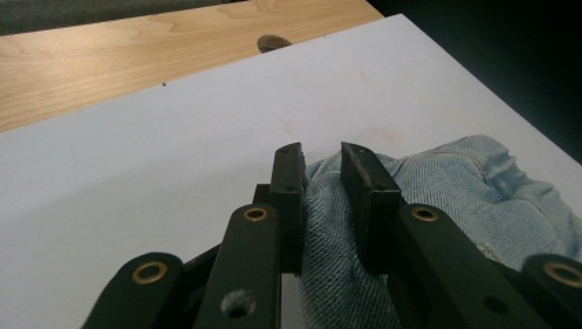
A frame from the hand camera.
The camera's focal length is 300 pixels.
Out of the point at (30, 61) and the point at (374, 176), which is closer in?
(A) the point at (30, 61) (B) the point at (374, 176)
B
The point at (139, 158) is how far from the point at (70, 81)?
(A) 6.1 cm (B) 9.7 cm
B
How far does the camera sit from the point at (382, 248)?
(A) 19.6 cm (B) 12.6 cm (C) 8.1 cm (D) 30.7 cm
C
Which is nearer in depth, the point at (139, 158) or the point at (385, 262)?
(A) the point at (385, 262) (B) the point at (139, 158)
A
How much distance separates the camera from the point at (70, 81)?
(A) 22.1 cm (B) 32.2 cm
A
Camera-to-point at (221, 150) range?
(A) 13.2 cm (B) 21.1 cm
B
